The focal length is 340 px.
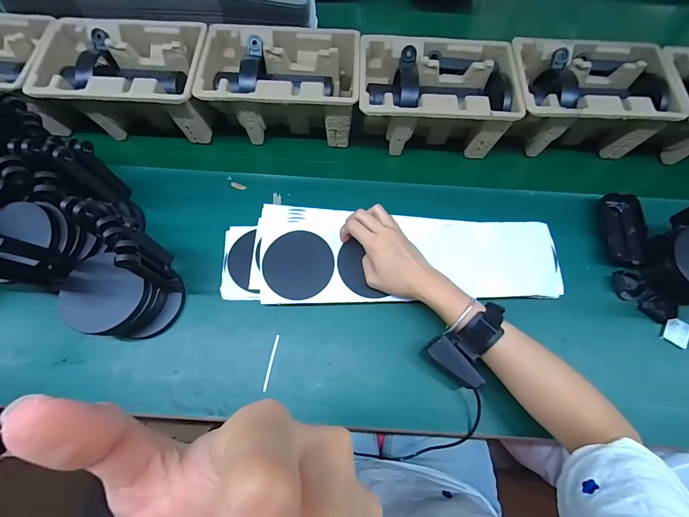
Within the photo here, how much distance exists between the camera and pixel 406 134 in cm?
50.7

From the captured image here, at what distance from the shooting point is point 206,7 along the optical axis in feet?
1.768

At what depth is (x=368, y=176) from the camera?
0.586 metres

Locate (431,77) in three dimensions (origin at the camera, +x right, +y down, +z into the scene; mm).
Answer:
(132, -274, 512)

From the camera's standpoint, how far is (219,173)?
527 mm

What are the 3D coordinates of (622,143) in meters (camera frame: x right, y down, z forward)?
(0.432, -0.179, 0.526)

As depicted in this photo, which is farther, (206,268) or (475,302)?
(206,268)

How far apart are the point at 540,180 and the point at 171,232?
623 millimetres

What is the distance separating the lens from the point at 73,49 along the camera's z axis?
51.8cm

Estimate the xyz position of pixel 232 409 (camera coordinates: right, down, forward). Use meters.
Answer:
(-0.136, 0.183, 0.410)

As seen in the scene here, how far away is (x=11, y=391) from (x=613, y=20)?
145.9 centimetres

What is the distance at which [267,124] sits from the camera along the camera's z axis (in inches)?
22.41

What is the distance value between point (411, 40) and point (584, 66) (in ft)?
0.845

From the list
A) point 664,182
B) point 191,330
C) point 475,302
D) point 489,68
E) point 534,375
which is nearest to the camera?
point 534,375

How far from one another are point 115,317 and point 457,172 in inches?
21.57

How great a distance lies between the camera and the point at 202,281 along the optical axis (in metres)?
0.466

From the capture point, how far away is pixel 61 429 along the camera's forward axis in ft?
0.272

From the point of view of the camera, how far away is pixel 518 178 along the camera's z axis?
601 millimetres

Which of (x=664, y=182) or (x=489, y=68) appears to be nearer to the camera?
(x=489, y=68)

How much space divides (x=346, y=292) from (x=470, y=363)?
0.170m

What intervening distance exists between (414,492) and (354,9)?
0.959 meters

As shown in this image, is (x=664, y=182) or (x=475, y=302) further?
(x=664, y=182)

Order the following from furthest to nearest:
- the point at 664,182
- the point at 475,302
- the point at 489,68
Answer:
the point at 664,182 > the point at 489,68 > the point at 475,302
